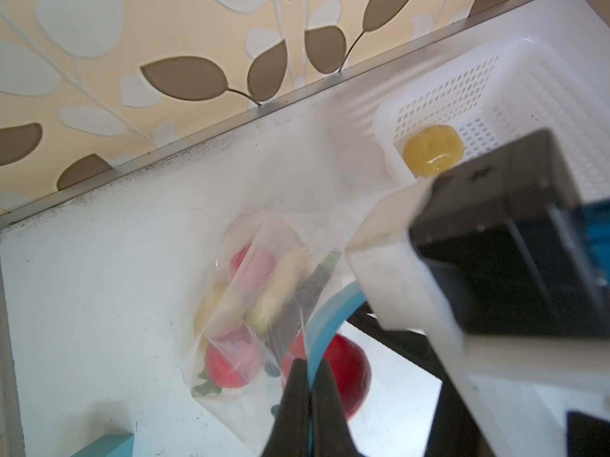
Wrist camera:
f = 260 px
[INFO] camera-to-spot at pixel (x=75, y=118) distance: 35.5cm
[INFO] the spot at pixel (x=72, y=416) to the spot at pixel (x=79, y=67) depth separation: 4.9cm
[INFO] depth of the spot at pixel (x=39, y=295): 39.6cm
[INFO] estimated depth of the spot at pixel (x=600, y=123): 30.3cm
[INFO] depth reading for the spot at pixel (x=183, y=157): 43.5cm
[INFO] depth of the spot at pixel (x=313, y=369): 8.1cm
